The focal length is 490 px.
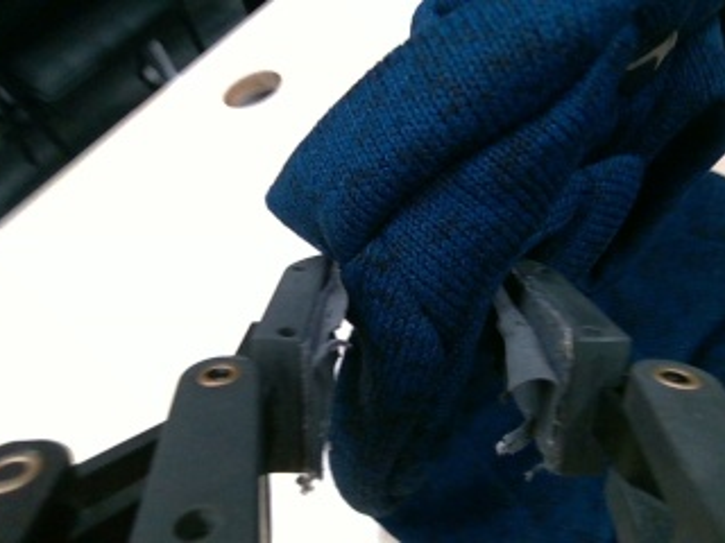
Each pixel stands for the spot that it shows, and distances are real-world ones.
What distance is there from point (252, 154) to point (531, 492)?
0.882 ft

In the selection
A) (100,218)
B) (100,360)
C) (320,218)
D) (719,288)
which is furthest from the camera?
(100,218)

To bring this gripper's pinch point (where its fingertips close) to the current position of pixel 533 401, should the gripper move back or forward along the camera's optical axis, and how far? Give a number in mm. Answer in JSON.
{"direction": "back", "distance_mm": 29}

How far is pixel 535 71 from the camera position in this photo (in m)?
0.094

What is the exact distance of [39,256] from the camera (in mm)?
329

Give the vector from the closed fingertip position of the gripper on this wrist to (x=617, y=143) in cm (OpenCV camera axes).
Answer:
(5.2, -4.0, 0.9)

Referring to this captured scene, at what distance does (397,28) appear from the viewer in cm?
39.9

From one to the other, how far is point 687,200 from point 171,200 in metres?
0.301

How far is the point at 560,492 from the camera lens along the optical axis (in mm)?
174

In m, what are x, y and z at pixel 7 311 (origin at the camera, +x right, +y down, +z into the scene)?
(-0.217, 0.024, 0.305)

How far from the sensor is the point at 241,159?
0.342 meters

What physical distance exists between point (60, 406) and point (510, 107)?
0.859 feet

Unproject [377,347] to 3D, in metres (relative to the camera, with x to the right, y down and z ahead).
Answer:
(0.003, 0.015, 0.096)

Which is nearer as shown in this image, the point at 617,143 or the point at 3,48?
the point at 617,143

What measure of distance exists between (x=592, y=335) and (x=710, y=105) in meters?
0.086

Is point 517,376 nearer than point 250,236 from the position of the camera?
Yes

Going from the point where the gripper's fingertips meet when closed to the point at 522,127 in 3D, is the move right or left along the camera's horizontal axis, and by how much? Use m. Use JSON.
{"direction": "right", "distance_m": 0.020}

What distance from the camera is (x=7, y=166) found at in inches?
64.72

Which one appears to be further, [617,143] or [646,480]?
[617,143]

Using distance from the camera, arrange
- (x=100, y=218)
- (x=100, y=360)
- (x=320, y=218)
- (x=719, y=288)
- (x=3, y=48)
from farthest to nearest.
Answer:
1. (x=3, y=48)
2. (x=100, y=218)
3. (x=100, y=360)
4. (x=719, y=288)
5. (x=320, y=218)

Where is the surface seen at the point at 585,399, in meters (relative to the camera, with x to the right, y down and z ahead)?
(0.035, 0.020, 0.076)

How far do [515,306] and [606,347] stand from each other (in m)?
0.023

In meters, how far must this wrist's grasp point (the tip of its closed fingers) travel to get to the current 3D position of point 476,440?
0.094

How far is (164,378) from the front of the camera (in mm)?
248

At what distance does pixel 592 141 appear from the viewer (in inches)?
4.30

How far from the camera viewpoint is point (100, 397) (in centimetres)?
25.0

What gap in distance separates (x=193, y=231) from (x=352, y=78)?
16.7cm
